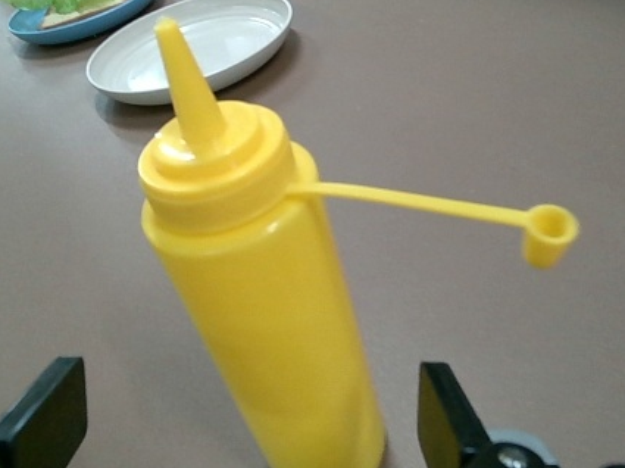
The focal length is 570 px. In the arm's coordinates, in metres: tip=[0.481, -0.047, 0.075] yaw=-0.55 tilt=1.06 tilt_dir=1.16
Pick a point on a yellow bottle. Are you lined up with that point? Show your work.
Yellow bottle: pixel (262, 312)
Where the gripper would land if lowered vertically: (257, 374)
Error right in the image ≈ 0.010 m
Error up in the image ≈ -0.003 m
Image right, in the arm's axes = (cos(yaw), sin(yaw)) = (cos(-0.55), sin(-0.55)) = (0.853, -0.523)
Image up, in the arm's axes = (-sin(yaw), cos(yaw)) = (0.523, 0.853)
Move = error right * image right + error up * image up = 0.010 * (0.853, -0.523) + (-0.003) * (0.523, 0.853) = (0.007, -0.008) m
Goal = tip + move = (0.481, -0.047) + (0.007, -0.008) = (0.488, -0.055) m
Distance to move = sqrt(0.007^2 + (-0.008)^2) = 0.011 m
Lined up (within 0.02 m)? 0.011 < 0.02, so yes
